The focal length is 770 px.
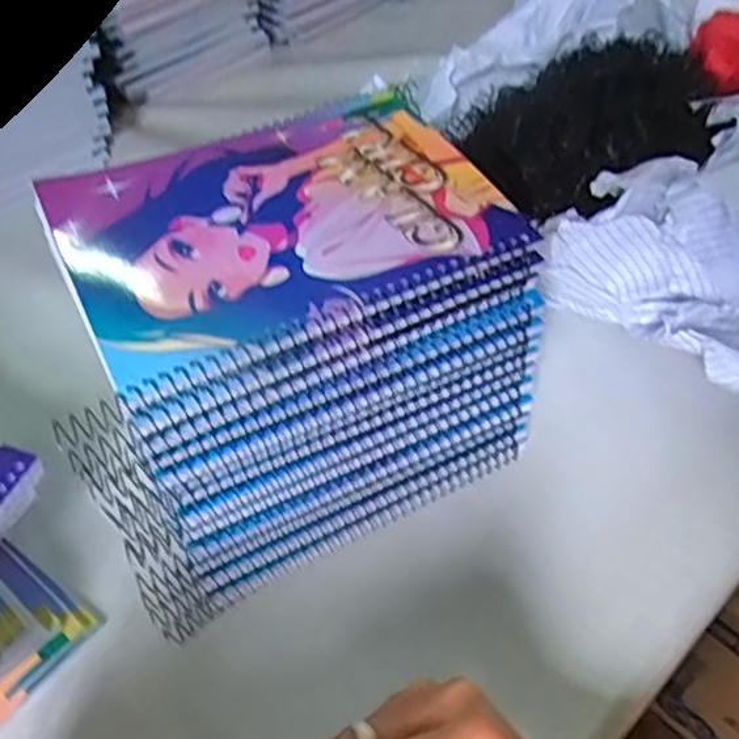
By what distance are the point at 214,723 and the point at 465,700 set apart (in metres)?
0.166

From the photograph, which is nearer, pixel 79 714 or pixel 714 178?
pixel 79 714

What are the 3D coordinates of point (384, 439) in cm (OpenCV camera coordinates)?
(0.7, 3.5, 38.4)

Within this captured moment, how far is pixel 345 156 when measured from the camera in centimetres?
39.0

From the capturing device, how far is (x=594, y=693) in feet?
1.176

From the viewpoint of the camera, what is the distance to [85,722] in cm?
35.1

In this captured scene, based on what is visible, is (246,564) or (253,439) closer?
(253,439)

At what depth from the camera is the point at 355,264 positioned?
1.111 ft

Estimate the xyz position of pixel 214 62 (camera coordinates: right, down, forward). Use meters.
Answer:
(-0.149, -0.296, 0.743)

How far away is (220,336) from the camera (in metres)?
0.310

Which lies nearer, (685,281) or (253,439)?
(253,439)

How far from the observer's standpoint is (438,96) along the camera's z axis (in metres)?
0.589

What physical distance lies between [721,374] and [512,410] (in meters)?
0.126

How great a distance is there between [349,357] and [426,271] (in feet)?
0.163

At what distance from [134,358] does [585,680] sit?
0.828 feet

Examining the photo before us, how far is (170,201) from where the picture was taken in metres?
0.367

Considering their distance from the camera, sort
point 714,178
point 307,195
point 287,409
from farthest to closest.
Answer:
point 714,178
point 307,195
point 287,409

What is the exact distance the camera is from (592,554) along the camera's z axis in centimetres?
41.1

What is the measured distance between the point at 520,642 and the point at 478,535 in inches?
2.39

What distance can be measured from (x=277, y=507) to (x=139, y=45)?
1.533 ft

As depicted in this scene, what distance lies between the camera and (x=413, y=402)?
0.377 metres

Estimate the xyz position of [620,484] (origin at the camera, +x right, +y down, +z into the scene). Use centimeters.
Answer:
(14.2, 6.5, 43.6)

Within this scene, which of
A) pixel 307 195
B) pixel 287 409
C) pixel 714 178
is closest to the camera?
pixel 287 409
